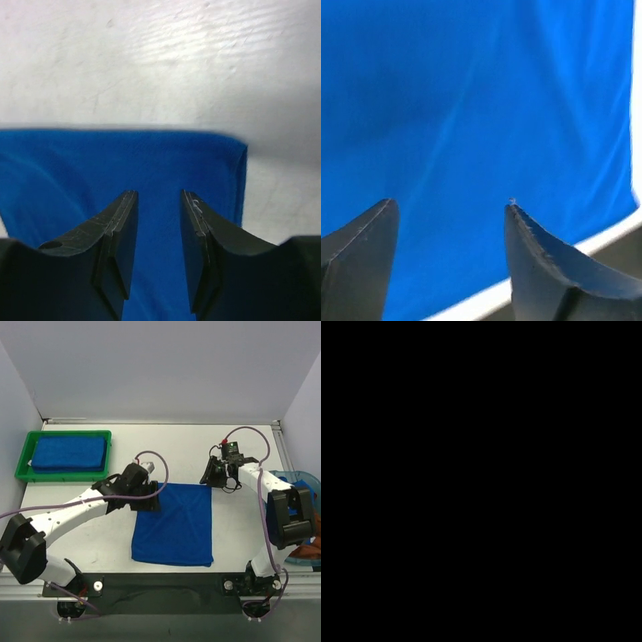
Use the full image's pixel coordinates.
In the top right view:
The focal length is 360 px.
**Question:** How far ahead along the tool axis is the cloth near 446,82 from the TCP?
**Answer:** 11.3 centimeters

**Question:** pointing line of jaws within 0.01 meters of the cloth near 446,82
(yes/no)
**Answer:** no

